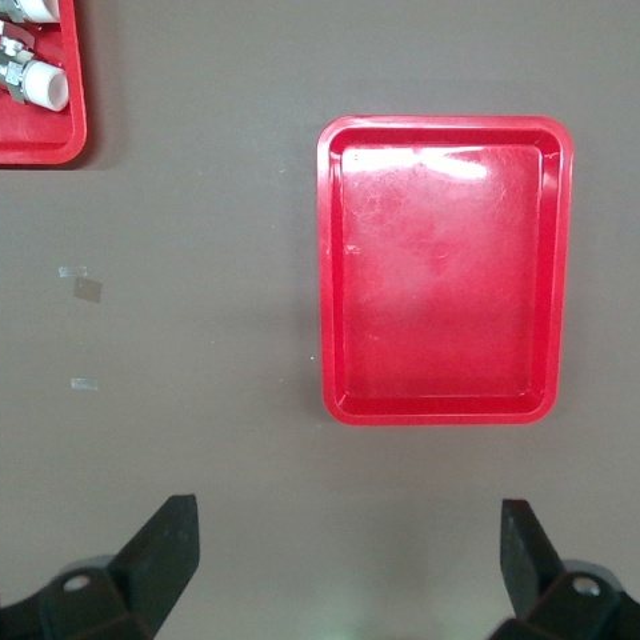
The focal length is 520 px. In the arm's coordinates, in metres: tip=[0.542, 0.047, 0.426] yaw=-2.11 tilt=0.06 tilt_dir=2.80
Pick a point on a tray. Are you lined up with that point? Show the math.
Tray: at (331, 267)
Spot straight below the gripper: (371, 310)
Gap right in the picture ≈ -0.042 m
Gap up in the picture ≈ 0.051 m
Picture right, in the arm's axes = (cos(yaw), sin(yaw)) = (cos(-2.11), sin(-2.11)) = (-0.513, -0.858)
Picture up, in the arm's axes = (-sin(yaw), cos(yaw)) = (0.858, -0.513)
Move = gap right * picture right + gap up * picture up = -0.042 * (-0.513, -0.858) + 0.051 * (0.858, -0.513) = (0.065, 0.010) m
New position = tip + move = (0.542, 0.047) + (0.065, 0.010) = (0.607, 0.057) m
Length of the move = sqrt(0.065^2 + 0.010^2) = 0.066 m
Lined up (within 0.02 m)? 0.066 >= 0.02, so no
